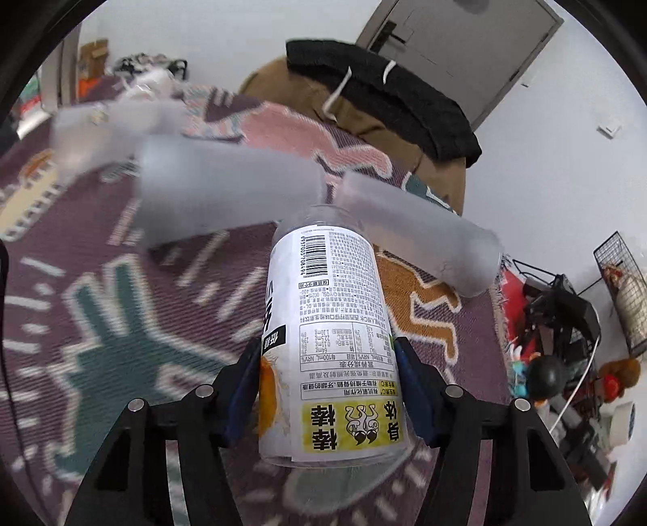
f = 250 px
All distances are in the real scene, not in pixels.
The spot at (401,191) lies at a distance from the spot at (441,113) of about 32.1 centimeters.
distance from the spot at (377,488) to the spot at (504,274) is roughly 42.4 centimeters
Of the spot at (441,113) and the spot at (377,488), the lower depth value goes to the spot at (377,488).
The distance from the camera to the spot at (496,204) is 88.2 centimeters.
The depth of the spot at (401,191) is 22.7 centimeters.
